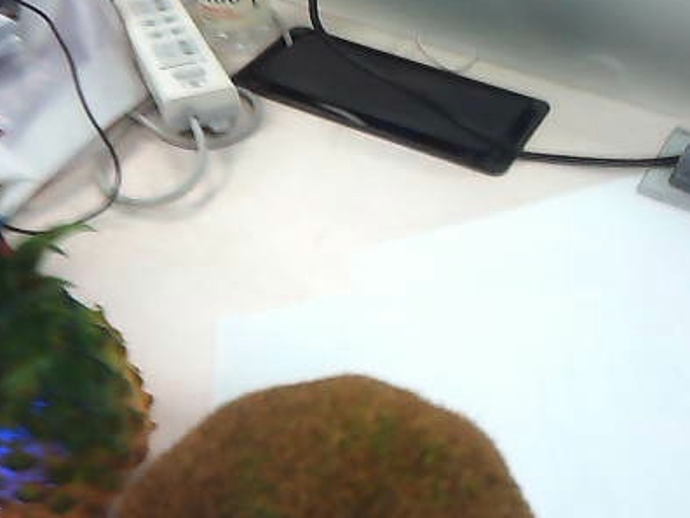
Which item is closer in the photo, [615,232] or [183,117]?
[615,232]

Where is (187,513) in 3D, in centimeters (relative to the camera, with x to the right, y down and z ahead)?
(-1.7, 2.7, 8.5)

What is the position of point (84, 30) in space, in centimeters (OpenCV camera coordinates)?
(-20.4, -17.9, 65.7)

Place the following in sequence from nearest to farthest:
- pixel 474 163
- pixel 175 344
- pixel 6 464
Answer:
pixel 6 464 < pixel 175 344 < pixel 474 163

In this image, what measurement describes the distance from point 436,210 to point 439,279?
0.071 m

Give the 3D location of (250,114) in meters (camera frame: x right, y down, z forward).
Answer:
(-0.078, -0.120, 0.673)

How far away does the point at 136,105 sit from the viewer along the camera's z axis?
659 mm

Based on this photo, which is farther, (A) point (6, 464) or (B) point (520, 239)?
(B) point (520, 239)

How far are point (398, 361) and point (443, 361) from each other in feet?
0.092

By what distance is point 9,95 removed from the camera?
0.641m

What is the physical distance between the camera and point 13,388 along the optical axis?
1.117ft

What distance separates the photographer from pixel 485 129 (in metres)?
0.642

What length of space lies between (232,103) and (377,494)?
578mm

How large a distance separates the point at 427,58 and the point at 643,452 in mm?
431

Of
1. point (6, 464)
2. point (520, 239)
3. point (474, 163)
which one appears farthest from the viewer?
point (474, 163)

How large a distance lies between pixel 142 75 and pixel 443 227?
0.288m

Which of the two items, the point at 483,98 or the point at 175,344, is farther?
the point at 483,98

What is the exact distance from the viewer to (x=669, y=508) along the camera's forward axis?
1.330 feet

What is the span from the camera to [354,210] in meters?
0.587

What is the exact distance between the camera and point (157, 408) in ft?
1.542

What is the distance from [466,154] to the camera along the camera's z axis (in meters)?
0.623

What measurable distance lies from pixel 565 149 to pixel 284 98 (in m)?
0.240

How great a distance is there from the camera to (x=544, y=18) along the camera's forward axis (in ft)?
2.212
